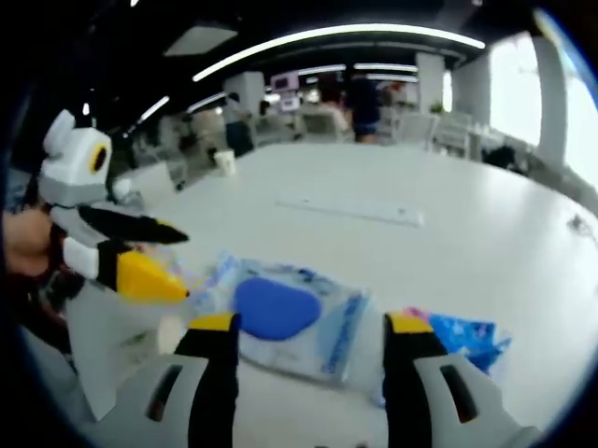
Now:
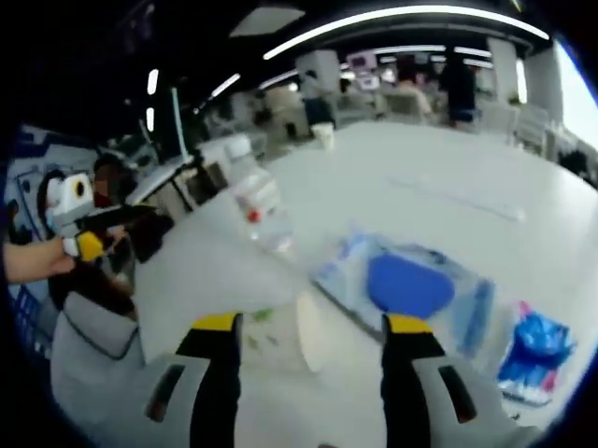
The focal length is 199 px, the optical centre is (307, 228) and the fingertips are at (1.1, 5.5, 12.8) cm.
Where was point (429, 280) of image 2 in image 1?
[294, 299]
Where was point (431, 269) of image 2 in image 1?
[296, 288]
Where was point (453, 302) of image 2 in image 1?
[320, 319]
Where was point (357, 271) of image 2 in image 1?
[226, 296]
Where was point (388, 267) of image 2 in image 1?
[253, 290]
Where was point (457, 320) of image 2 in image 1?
[322, 338]
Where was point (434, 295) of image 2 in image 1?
[299, 313]
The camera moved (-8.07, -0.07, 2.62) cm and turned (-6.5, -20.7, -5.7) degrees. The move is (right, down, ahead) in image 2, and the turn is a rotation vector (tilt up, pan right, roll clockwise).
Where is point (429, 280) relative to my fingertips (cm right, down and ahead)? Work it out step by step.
Match in image 1: (294, 299)
Lens distortion: too large to triangulate
Estimated depth ≈ 18.4 cm
Right of the camera ≈ 13.4 cm
Down from the camera ≈ 5.8 cm
From the fingertips = (right, down, depth) - fingertips = (13.4, 5.8, 18.4) - (1.1, 5.5, 12.8) = (12.3, 0.3, 5.6) cm
Between the fingers? no
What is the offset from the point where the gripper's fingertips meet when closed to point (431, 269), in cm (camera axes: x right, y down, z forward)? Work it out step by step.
Match in image 1: (296, 288)
Lens distortion: too large to triangulate
Estimated depth ≈ 19.4 cm
Right of the camera ≈ 14.2 cm
Down from the camera ≈ 4.7 cm
From the fingertips = (right, down, depth) - fingertips = (14.2, 4.7, 19.4) - (1.1, 5.5, 12.8) = (13.1, -0.8, 6.6) cm
Between the fingers? no
